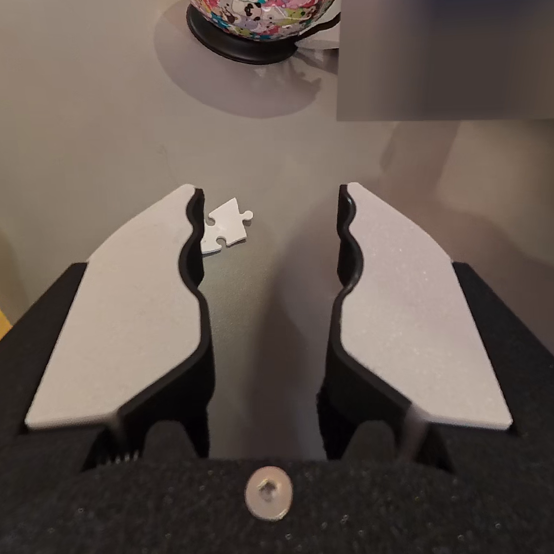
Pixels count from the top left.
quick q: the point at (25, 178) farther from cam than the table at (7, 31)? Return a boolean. false
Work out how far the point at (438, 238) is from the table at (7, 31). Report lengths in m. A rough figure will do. about 0.31 m
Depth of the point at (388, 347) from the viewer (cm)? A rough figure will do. about 7 cm
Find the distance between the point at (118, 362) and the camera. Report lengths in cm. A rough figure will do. about 7 cm
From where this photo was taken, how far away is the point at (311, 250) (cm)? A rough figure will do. about 23 cm
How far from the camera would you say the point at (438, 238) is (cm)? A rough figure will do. about 26 cm
